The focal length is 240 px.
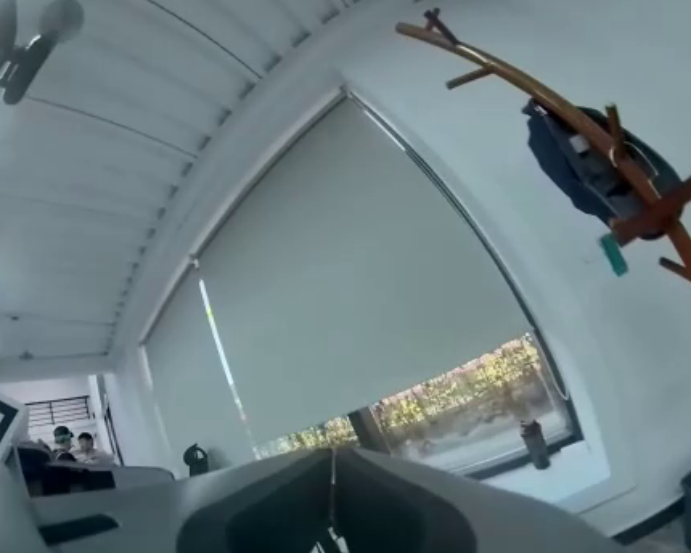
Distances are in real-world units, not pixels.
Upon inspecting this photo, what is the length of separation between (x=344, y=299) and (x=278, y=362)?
55.5cm

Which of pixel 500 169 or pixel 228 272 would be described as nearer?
pixel 500 169

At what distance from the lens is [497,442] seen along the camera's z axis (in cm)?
82.8

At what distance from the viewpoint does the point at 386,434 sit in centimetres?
106.2

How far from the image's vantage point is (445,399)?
38.81 inches

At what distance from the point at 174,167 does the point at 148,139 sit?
290mm

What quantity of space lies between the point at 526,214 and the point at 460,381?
735mm

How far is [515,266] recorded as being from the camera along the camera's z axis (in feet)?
2.336

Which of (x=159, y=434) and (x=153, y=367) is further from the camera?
(x=153, y=367)

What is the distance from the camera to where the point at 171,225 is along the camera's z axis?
1811 mm

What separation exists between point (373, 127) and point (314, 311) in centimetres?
106.2

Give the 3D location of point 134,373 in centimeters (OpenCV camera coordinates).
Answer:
(-264.0, 108.8, 222.2)

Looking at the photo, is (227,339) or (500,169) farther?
(227,339)

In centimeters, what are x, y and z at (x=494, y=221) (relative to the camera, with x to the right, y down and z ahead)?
(49.6, -20.1, 76.4)

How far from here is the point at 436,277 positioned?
39.09 inches

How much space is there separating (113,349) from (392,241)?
386.9cm

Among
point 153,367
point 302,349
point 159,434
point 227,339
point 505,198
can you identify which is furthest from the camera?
point 153,367

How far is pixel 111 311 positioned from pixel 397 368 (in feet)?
9.994

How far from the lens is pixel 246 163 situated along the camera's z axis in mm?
1576

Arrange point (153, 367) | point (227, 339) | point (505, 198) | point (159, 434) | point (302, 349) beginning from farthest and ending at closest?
point (153, 367), point (159, 434), point (227, 339), point (302, 349), point (505, 198)

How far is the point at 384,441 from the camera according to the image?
1.045 metres

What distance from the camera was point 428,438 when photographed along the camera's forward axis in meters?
0.976

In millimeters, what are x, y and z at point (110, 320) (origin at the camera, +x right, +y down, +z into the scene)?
(-2772, 381, 2111)
